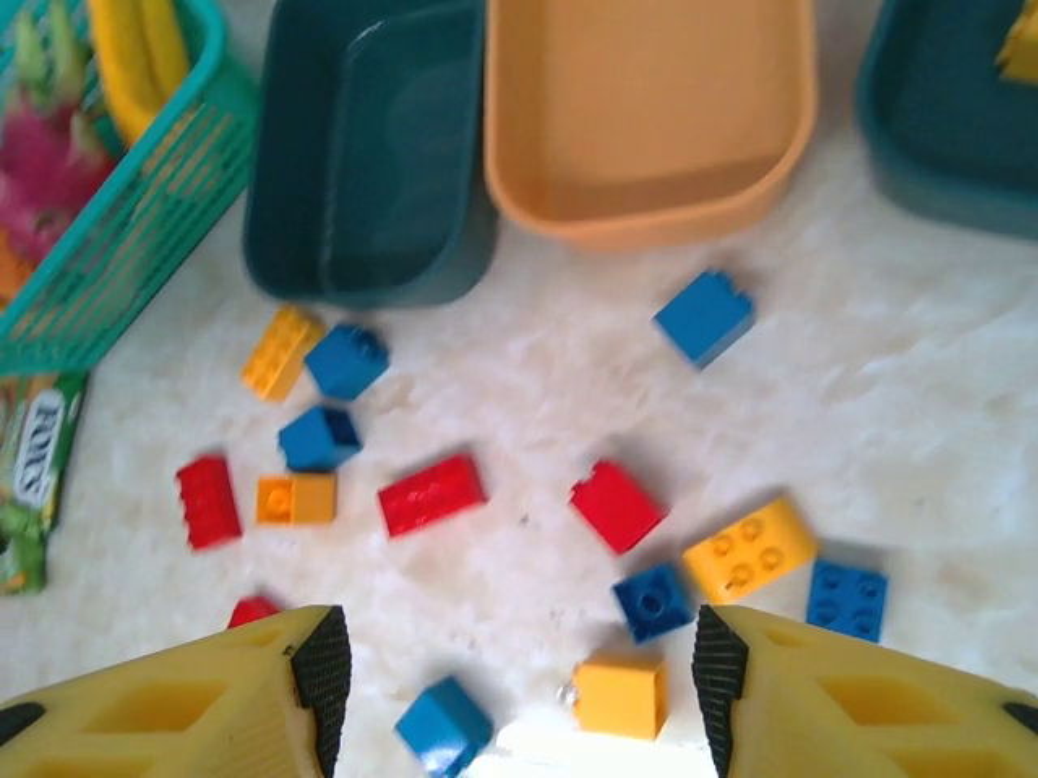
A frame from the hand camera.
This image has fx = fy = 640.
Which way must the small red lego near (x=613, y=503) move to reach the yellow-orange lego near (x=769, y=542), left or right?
Right.
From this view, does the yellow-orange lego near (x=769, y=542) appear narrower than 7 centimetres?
Yes.
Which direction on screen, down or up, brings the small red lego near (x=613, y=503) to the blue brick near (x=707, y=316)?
Up.
